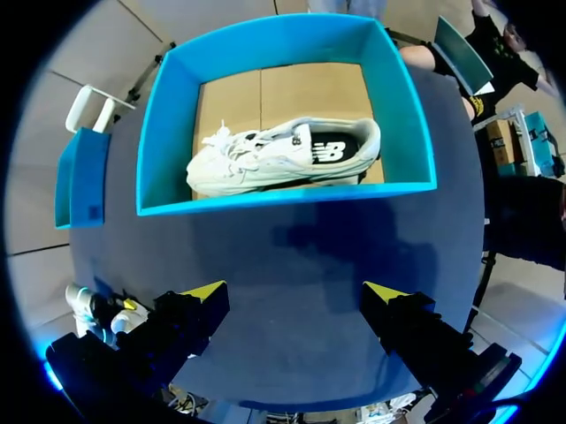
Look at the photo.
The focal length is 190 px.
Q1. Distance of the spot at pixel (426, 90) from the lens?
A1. about 27.8cm

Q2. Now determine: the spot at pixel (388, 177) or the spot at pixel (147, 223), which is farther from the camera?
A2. the spot at pixel (147, 223)

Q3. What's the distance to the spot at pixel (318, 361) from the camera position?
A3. about 32.5cm

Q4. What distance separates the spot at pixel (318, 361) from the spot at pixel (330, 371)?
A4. about 5.1cm

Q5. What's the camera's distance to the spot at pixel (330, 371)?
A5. about 32.5cm

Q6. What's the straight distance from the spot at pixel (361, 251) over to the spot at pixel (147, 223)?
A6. about 46.4cm

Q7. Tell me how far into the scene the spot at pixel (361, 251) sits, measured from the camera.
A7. about 30.8cm

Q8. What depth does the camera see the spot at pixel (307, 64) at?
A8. about 28.9cm

